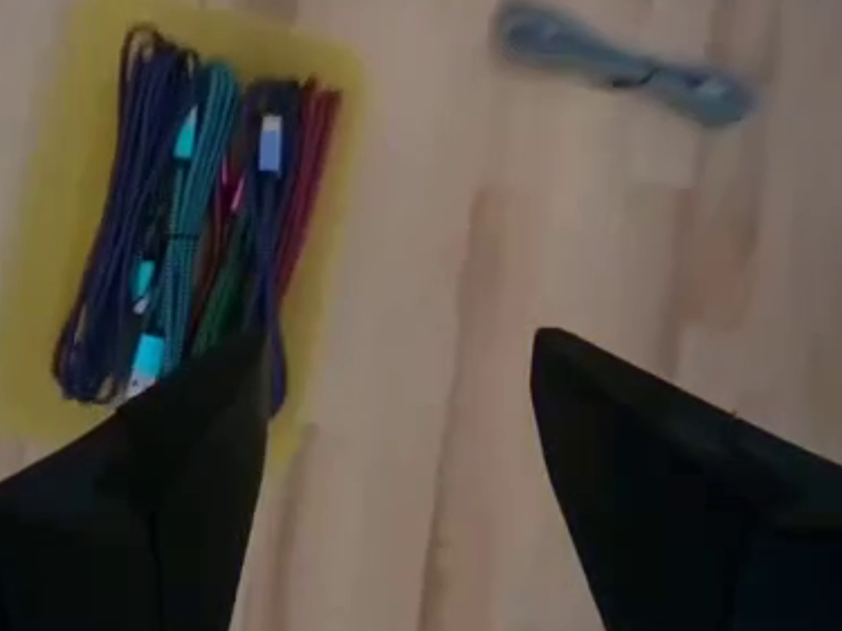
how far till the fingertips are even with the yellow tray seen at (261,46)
Still 27.6 centimeters.

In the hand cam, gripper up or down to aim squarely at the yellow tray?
Up, in its own frame.

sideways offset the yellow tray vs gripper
Looks like 5.4 centimeters left.

